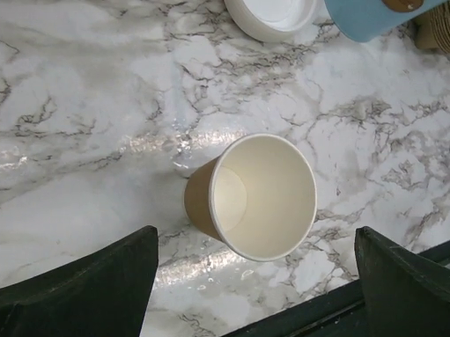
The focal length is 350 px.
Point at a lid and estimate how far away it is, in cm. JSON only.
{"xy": [271, 8], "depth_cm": 31.6}
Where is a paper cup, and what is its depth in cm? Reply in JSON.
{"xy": [249, 199], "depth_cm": 32.5}
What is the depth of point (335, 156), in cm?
40.4
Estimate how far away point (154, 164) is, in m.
0.287
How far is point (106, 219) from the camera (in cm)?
26.5
